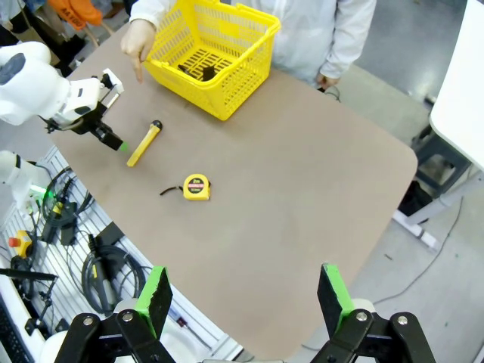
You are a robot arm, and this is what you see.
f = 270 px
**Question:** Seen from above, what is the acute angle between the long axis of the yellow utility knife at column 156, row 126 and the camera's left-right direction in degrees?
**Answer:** About 60°.

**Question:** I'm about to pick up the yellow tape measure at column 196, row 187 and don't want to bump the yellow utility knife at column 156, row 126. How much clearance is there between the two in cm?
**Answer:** About 11.8 centimetres.

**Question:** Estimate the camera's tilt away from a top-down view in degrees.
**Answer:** About 23°.

